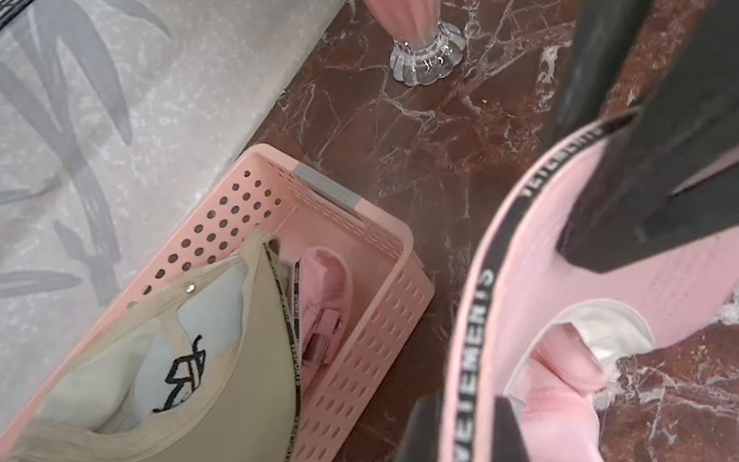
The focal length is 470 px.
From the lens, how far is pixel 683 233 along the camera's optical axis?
9.5cm

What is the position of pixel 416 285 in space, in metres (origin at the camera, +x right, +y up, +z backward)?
(0.039, -0.037, -0.371)

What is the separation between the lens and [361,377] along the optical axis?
365mm

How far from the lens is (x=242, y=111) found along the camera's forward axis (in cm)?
63.3

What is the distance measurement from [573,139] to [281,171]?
382mm

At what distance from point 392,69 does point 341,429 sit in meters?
0.359

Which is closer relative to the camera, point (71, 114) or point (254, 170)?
point (254, 170)

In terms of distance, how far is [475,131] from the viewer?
1.508 ft

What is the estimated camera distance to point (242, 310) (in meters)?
0.377

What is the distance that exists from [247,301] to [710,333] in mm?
320

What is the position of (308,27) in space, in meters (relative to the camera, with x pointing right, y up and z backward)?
(-0.081, 0.267, -0.654)

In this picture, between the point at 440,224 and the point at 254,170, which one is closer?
the point at 440,224

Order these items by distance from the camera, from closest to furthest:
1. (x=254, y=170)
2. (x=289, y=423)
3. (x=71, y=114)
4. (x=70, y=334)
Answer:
(x=289, y=423)
(x=254, y=170)
(x=71, y=114)
(x=70, y=334)

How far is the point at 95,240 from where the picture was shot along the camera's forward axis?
0.550 meters

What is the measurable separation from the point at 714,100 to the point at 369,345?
312mm

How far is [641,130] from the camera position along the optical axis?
0.077 metres

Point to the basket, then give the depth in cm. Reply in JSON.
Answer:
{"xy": [367, 318], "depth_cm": 33.0}

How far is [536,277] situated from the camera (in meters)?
0.108
